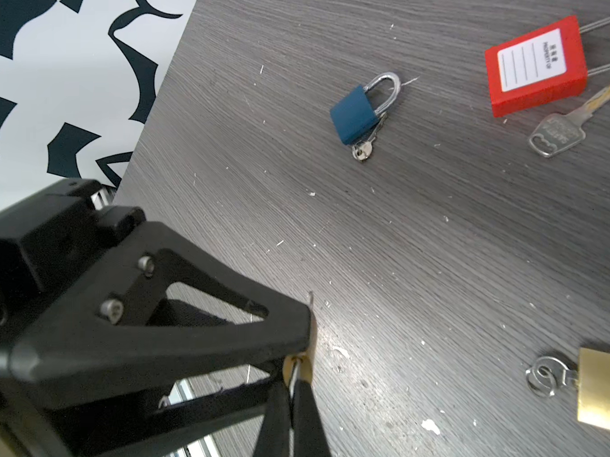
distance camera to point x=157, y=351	0.085 meters
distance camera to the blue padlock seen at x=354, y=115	0.263 meters
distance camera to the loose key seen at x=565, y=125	0.189 meters
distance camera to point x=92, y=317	0.085 meters
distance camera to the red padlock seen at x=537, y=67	0.186 meters
